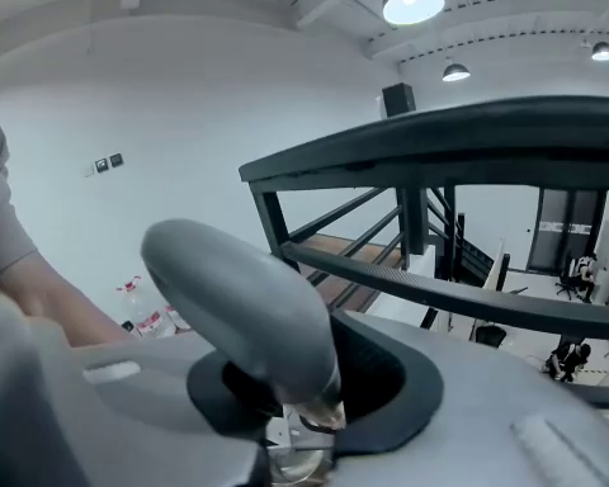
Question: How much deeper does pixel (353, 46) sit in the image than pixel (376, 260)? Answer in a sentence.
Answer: My estimate is 1.24 m.

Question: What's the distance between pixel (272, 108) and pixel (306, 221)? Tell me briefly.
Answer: About 1.36 m apart.

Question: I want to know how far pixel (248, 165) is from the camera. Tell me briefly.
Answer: 0.42 m.

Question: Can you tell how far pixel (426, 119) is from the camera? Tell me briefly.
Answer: Roughly 0.13 m from the viewpoint.

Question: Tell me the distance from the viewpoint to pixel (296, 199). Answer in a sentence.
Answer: That's 2.18 m.

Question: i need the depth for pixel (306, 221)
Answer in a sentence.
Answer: The depth is 2.35 m.

